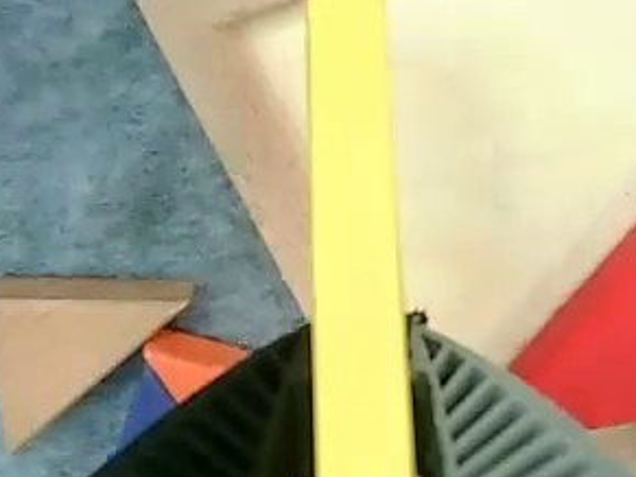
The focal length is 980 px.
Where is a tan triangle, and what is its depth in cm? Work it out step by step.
Location: (60, 335)
Edges: (22, 278), (106, 376)
Size in the image = √((106 - 22)² + (376 - 278)²) = 129 px
Real size ≈ 2.2 cm
Depth = focal length · real size / size in the image = 980 · 2.2 / 129 = 16.7 cm
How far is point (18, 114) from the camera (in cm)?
15.3
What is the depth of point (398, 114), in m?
0.15
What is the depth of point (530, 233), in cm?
16.2
